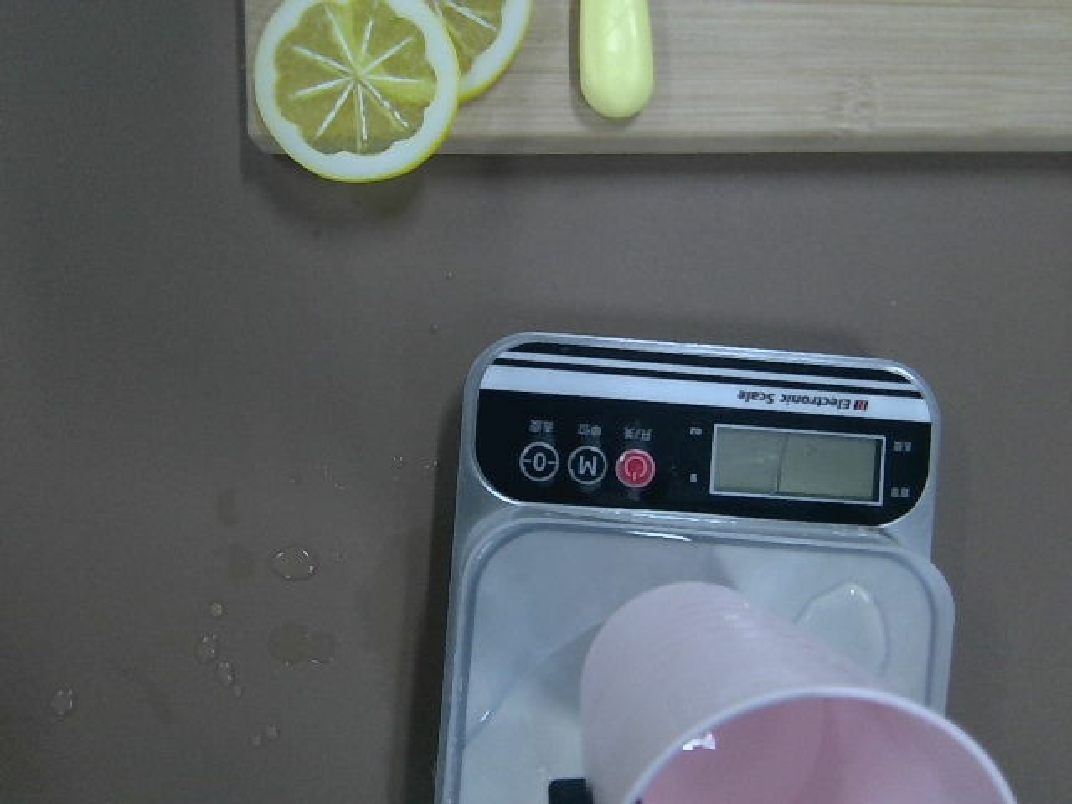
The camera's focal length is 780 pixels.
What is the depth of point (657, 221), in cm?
25.6
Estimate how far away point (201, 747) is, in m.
0.248
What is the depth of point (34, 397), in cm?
24.2
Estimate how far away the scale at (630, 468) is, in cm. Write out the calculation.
Actual size ≈ 14.4 cm
Opposite edges: (453, 565), (950, 600)
Size in the image = sqrt((950 - 453)^2 + (600 - 565)^2) = 498 px
Depth = focal length * actual size / size in the image = 780 * 14.4 / 498 = 22.6 cm
